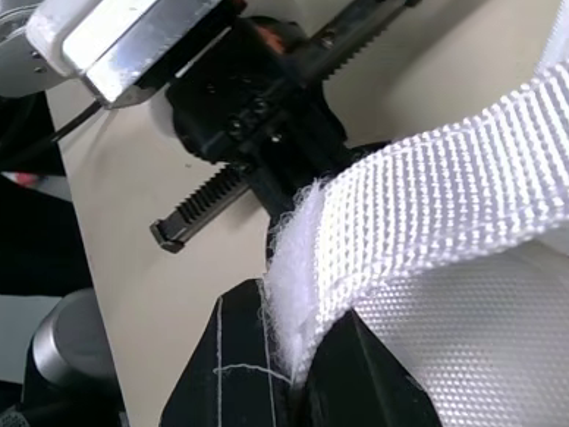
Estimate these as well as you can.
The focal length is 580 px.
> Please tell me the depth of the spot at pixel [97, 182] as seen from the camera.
~12.9in
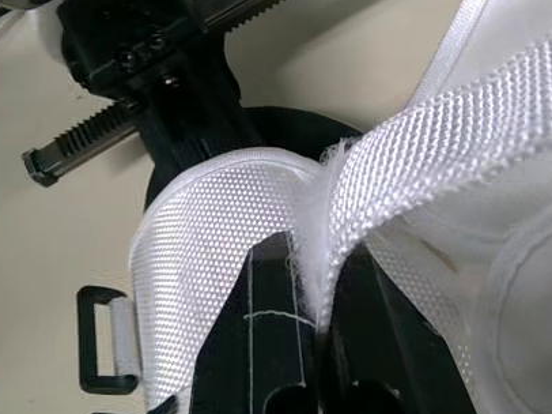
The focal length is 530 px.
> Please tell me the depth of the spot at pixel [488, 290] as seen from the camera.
~5.4in
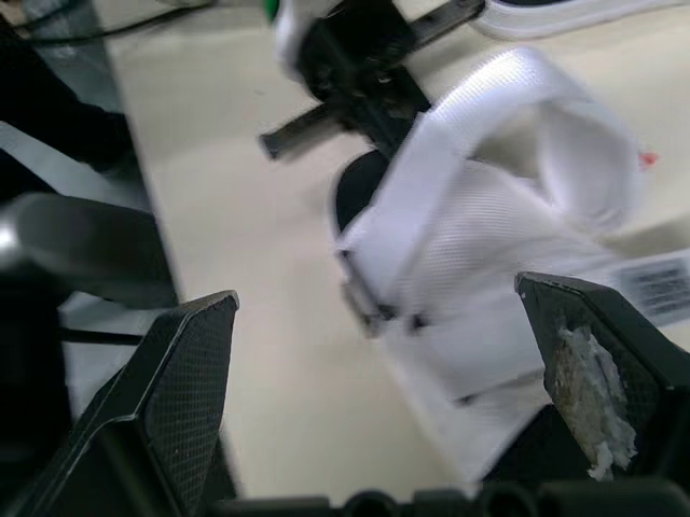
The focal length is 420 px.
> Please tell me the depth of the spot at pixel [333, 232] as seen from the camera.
~8.7in
